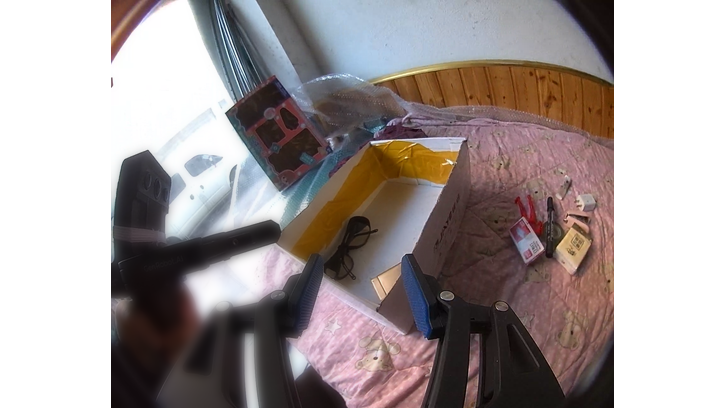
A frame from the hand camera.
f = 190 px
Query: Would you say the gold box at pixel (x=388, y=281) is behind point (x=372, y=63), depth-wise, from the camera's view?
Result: no
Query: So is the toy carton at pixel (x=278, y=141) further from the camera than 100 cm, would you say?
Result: no
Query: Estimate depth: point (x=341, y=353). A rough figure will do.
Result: About 22 cm from the camera.
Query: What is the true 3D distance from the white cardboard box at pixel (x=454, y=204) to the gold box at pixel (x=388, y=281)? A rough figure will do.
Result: Best guess: 14 cm.
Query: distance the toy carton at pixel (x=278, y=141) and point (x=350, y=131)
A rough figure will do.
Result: 32 cm
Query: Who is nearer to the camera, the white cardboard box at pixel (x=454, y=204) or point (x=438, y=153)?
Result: Pretty sure it's the white cardboard box at pixel (x=454, y=204).
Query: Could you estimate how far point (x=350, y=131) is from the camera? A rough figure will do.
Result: It's roughly 82 cm from the lens.
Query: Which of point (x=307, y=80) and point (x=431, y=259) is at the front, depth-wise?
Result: Point (x=431, y=259) is in front.
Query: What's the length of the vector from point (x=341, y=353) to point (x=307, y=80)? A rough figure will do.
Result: The distance is about 102 cm.
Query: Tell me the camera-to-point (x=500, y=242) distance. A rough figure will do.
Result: Somewhere near 25 cm.
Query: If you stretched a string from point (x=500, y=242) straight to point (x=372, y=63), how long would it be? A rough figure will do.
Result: ~79 cm
